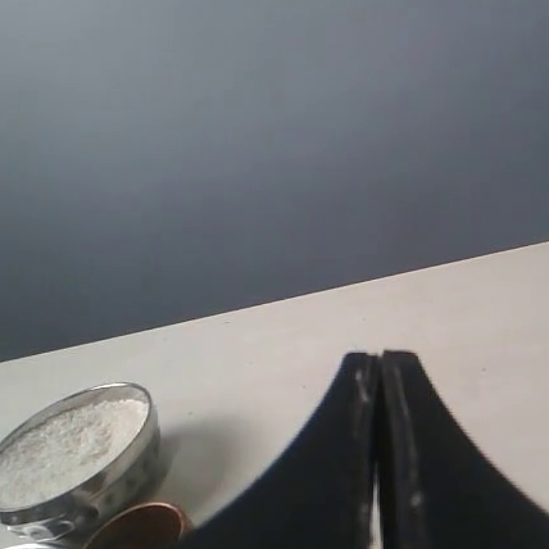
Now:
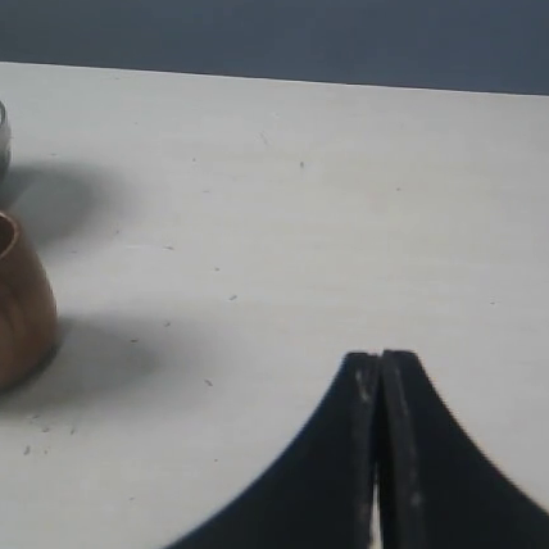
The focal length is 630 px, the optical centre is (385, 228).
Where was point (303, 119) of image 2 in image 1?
[387, 318]
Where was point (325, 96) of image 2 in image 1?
[401, 289]
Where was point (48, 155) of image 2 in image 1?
[186, 415]
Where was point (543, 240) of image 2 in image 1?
out of view
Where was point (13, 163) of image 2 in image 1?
[162, 435]
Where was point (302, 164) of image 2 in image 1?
hidden
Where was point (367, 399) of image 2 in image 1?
on the gripper
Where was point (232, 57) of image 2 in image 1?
[316, 263]
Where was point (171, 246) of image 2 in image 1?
hidden
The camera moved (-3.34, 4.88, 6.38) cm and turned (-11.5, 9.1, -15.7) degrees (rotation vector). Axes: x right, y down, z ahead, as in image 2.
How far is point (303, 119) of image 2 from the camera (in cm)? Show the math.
Match in image 1: (387, 318)
Lens distortion: small
Corrected for the turn = (387, 318) rotated by (11.5, -9.1, 15.7) degrees = (280, 176)
Shift in y = 176 - 119 = 57 px
Pixels from centre = 176 - 228 = -52 px
Depth = (focal length * move down - pixels from centre * move ahead) / shift = (630 * 4.88 - (-52) * 6.38) / 57 = (3074.4 - (-331.76)) / 57 = 3406.16 / 57 = 59.8 cm
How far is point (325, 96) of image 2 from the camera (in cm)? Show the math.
Match in image 1: (401, 289)
Lens distortion: small
Corrected for the turn = (401, 289) rotated by (11.5, -9.1, 15.7) degrees = (301, 152)
Shift in y = 152 - 96 = 56 px
Pixels from centre = 152 - 228 = -76 px
Depth = (focal length * move down - pixels from centre * move ahead) / shift = (630 * 4.88 - (-76) * 6.38) / 56 = (3074.4 - (-484.88)) / 56 = 3559.28 / 56 = 63.6 cm
